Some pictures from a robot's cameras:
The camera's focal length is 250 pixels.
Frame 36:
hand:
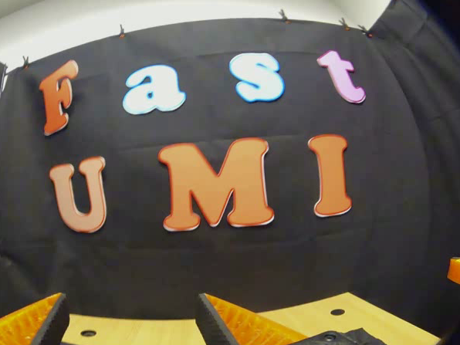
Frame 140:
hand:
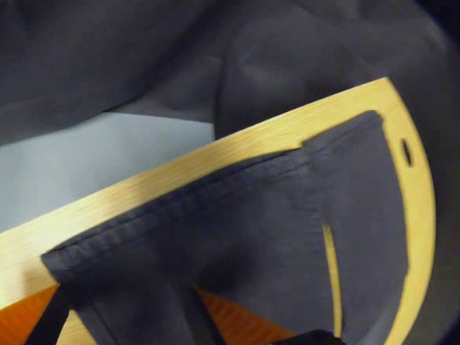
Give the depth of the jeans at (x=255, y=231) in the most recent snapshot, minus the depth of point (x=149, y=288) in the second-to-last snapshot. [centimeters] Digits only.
-62.5
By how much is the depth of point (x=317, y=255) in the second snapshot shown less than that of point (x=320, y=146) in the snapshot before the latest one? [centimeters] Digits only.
71.3
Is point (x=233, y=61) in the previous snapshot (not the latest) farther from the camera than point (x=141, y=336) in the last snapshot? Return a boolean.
true
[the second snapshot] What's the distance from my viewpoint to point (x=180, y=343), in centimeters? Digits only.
14.5
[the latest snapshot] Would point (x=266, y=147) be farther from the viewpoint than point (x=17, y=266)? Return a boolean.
true
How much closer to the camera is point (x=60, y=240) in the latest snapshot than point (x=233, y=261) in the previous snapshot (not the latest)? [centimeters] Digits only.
72.7
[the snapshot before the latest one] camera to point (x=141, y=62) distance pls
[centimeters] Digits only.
91.9
